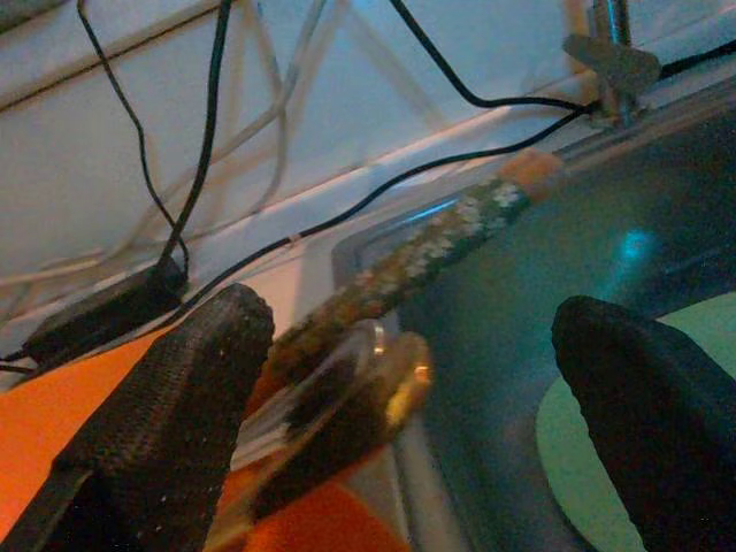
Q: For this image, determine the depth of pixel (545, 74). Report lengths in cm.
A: 39.9
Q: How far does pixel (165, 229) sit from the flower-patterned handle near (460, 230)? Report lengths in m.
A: 0.380
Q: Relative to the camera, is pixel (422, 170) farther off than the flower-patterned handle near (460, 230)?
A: yes
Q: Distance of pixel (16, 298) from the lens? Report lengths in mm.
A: 445
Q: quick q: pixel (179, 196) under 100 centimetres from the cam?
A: yes
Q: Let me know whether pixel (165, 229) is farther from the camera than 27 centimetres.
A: yes
